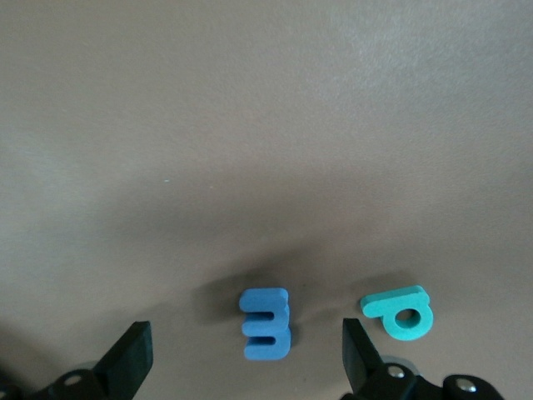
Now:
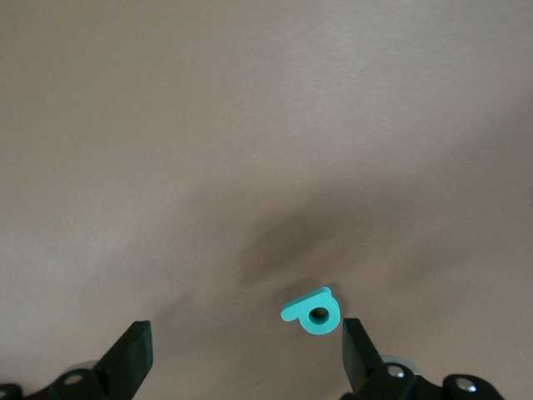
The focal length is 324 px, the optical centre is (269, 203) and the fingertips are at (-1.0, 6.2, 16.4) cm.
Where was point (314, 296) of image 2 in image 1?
[408, 295]
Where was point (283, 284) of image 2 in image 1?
[365, 273]
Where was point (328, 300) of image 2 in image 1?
[424, 302]
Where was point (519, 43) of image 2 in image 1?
out of view
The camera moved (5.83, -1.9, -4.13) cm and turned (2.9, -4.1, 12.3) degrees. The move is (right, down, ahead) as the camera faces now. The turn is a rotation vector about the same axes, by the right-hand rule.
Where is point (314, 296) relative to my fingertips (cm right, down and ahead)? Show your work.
In image 1: (408, 295)
Lens distortion: small
Without the rotation = (408, 295) rotated by (-2.9, 4.1, -12.3) degrees = (458, 280)
Shift in x = 458 − 314 = 144 px
Pixels from centre = 458 − 269 = 189 px
Depth = (focal length × move right − pixels from centre × move ahead) ÷ shift = (324 × 5.83 − 189 × (-4.13)) ÷ 144 = (1888.92 − (-780.57)) ÷ 144 = 2669.49 ÷ 144 = 18.5 cm
Right of the camera = (x − centre x) × depth ÷ focal length = (314 − 269) × 18.5 ÷ 324 = 2.6 cm
Down from the camera = (y − centre y) × depth ÷ focal length = (296 − 203) × 18.5 ÷ 324 = 5.3 cm
Offset = (right, down, depth) − fingertips = (2.6, 5.3, 18.5) − (-1.0, 6.2, 16.4) = (3.6, -0.9, 2.1) cm
Between the fingers? no
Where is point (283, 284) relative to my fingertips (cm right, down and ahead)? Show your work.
In image 1: (365, 273)
Lens distortion: small
Without the rotation = (365, 273) rotated by (-2.9, 4.1, -12.3) degrees = (407, 267)
Shift in x = 407 − 283 = 124 px
Pixels from centre = 407 − 269 = 138 px
Depth = (focal length × move right − pixels from centre × move ahead) ÷ shift = (324 × 5.83 − 138 × (-4.13)) ÷ 124 = (1888.92 − (-569.94)) ÷ 124 = 2458.86 ÷ 124 = 19.8 cm
Right of the camera = (x − centre x) × depth ÷ focal length = (283 − 269) × 19.8 ÷ 324 = 0.9 cm
Down from the camera = (y − centre y) × depth ÷ focal length = (284 − 203) × 19.8 ÷ 324 = 5.0 cm
Offset = (right, down, depth) − fingertips = (0.9, 5.0, 19.8) − (-1.0, 6.2, 16.4) = (1.9, -1.2, 3.4) cm
Between the fingers? no
